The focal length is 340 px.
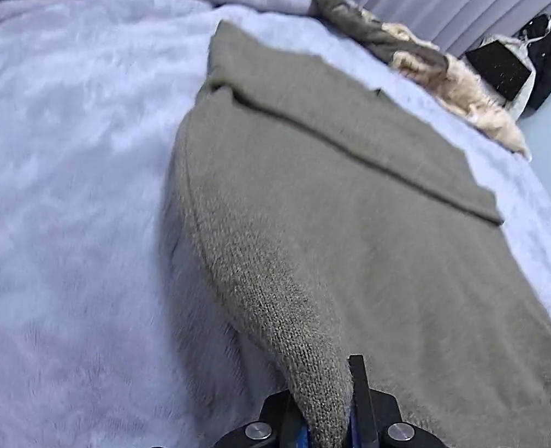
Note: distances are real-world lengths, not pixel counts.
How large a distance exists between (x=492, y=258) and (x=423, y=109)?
37.0 cm

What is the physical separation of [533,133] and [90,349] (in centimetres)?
231.0

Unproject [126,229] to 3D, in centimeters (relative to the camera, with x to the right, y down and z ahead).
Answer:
(-7.7, 0.0, 16.3)

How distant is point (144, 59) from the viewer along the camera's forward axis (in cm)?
28.6

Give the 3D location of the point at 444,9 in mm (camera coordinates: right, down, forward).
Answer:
(902, -1330, 1527)

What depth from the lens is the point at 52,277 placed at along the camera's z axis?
13.1 cm

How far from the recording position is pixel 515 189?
2.036ft

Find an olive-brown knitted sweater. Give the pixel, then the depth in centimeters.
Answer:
(356, 245), 23.7 centimeters

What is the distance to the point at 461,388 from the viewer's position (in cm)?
18.5

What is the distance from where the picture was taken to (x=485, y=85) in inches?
64.78

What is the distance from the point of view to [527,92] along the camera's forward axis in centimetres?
150.0

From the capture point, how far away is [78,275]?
0.452 ft

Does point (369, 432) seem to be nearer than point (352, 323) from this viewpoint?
Yes

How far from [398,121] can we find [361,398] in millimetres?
460

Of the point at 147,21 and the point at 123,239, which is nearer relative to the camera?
the point at 123,239

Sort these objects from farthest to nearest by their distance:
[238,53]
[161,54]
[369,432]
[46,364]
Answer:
1. [238,53]
2. [161,54]
3. [46,364]
4. [369,432]

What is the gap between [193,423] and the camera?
12.1 cm

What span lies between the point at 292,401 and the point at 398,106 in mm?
531
